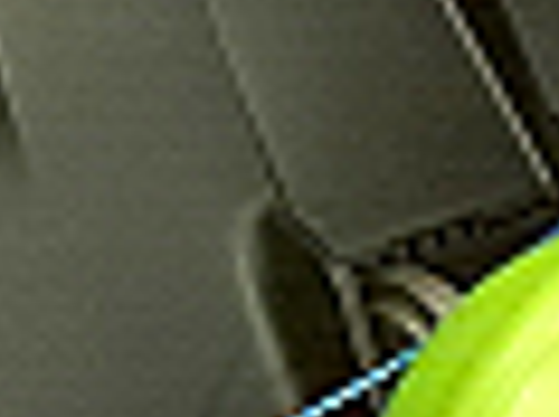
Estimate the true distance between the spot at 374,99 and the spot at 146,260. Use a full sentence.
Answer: In the real scene, the spot at 374,99 and the spot at 146,260 are separated by 7.5 in, point to point.
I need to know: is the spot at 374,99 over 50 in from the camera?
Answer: nope
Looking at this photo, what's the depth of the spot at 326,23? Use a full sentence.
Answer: The depth of the spot at 326,23 is 21.5 in.
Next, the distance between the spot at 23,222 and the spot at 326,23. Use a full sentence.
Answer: The spot at 326,23 lies at a distance from the spot at 23,222 of about 9.3 in.
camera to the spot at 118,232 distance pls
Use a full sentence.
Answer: From the look of it, the spot at 118,232 is 17.0 in from the camera.
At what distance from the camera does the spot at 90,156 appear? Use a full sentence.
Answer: Relative to the camera, the spot at 90,156 sits at a depth of 17.2 in.
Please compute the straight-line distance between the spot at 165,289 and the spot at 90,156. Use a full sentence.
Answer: As the crow flies, the spot at 165,289 to the spot at 90,156 is 3.1 in.
